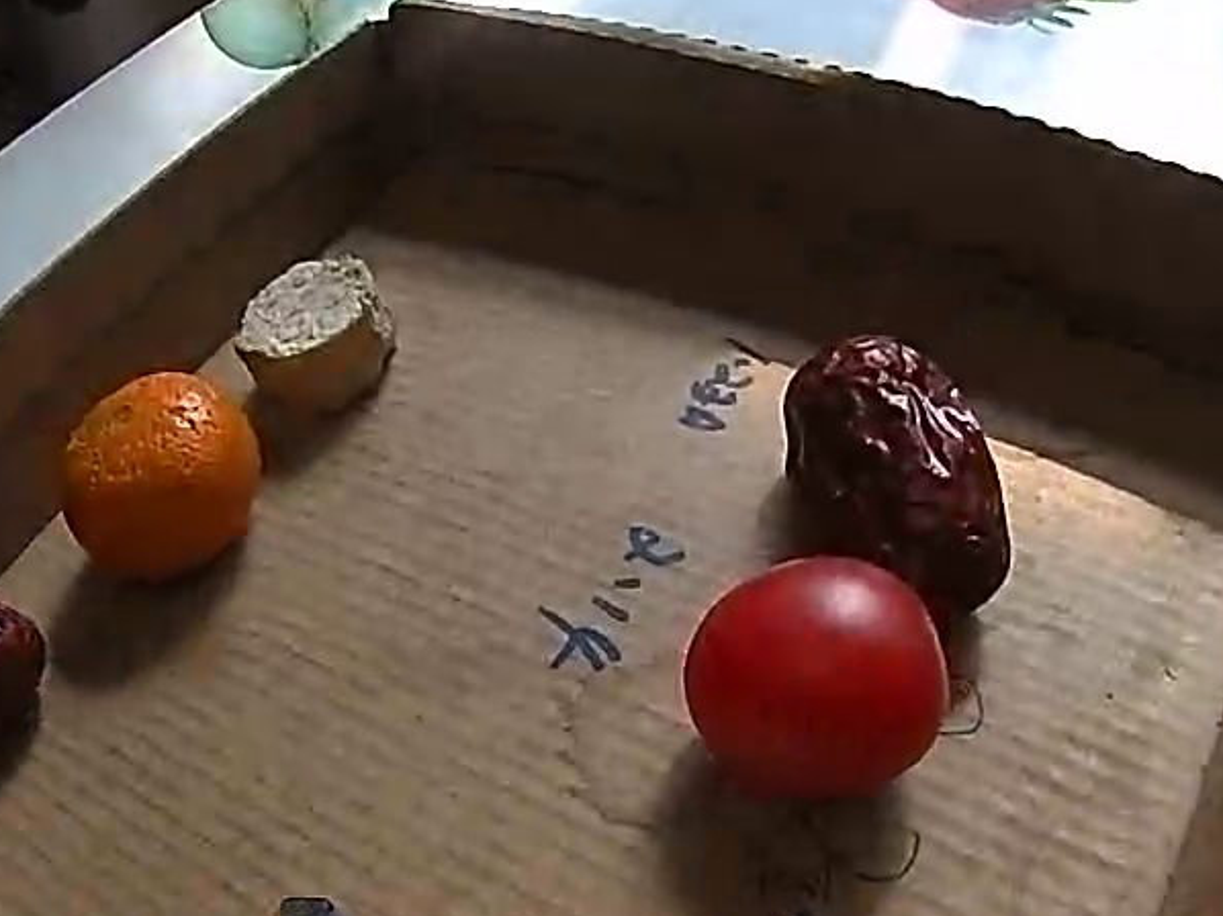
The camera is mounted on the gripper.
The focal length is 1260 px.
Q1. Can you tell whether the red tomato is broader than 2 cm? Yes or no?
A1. yes

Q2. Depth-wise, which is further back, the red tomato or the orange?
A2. orange

